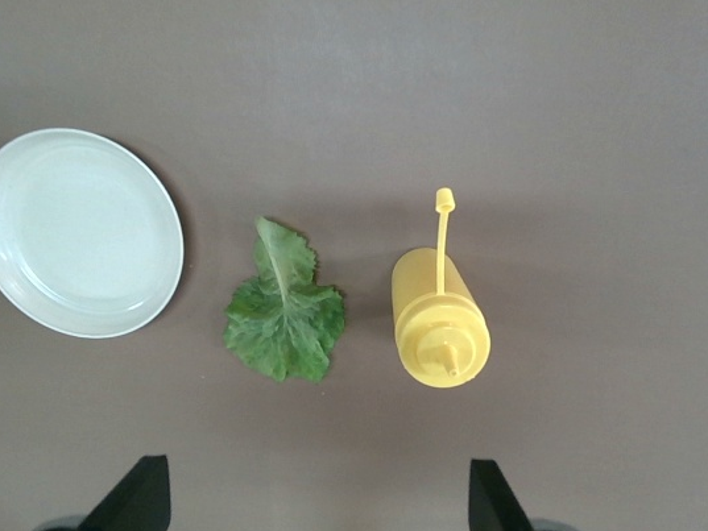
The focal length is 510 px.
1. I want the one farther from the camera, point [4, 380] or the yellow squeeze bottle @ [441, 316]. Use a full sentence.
Checking point [4, 380] against the yellow squeeze bottle @ [441, 316], the farther from the camera turns out to be point [4, 380].
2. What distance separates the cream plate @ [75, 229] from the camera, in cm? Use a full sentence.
The estimated depth of the cream plate @ [75, 229] from the camera is 49 centimetres.
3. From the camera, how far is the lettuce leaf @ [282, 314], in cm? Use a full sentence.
From the viewpoint of this photo, the lettuce leaf @ [282, 314] is 49 centimetres away.
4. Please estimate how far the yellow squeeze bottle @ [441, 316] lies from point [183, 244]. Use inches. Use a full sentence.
The yellow squeeze bottle @ [441, 316] and point [183, 244] sit about 11 inches from each other.
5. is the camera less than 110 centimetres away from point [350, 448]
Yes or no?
yes
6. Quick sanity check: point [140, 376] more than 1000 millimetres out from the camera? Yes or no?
no
